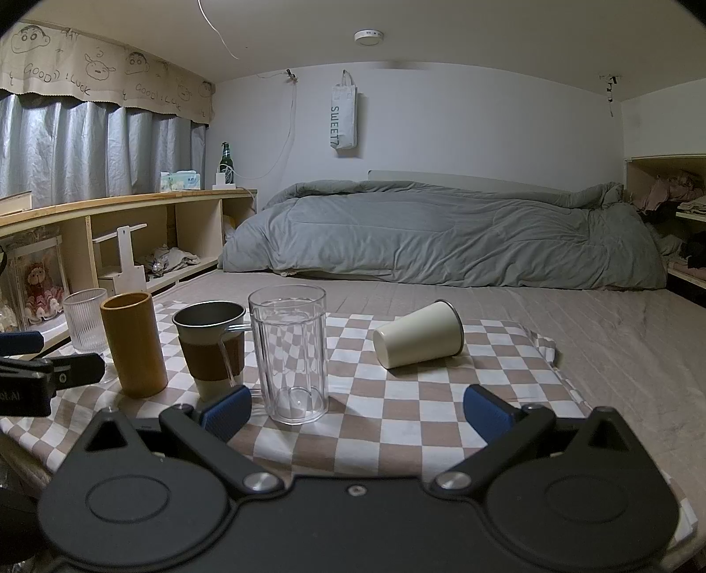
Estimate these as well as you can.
Question: Locate a cream metal cup and estimate the distance from the camera (inches). If something is missing from the image, reply missing.
Answer: <417, 336>, 16.4 in

Question: The spot at pixel <412, 294> or the spot at pixel <518, 396>, which one's closer?
Answer: The spot at pixel <518, 396>.

Question: distance from camera to the checkered cloth at <397, 423>? If something is missing from the image, reply missing.
Answer: 12.7 in.

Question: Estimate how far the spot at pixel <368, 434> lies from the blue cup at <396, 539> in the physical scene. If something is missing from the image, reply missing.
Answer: missing

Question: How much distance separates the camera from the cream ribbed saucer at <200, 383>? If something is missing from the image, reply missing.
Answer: missing

